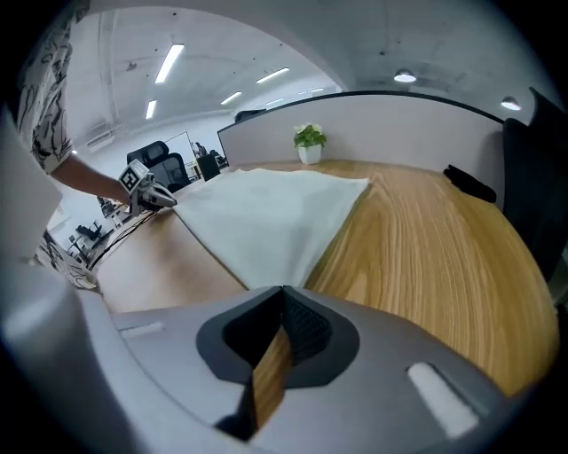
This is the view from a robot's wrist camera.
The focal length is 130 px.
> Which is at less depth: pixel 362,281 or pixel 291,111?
Comparing pixel 362,281 and pixel 291,111, the smaller distance from the camera belongs to pixel 362,281.
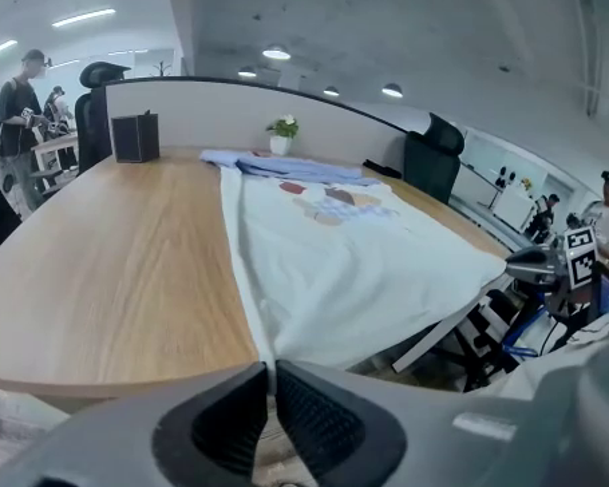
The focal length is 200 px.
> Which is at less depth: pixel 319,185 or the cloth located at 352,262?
Comparing pixel 319,185 and the cloth located at 352,262, the smaller distance from the camera belongs to the cloth located at 352,262.
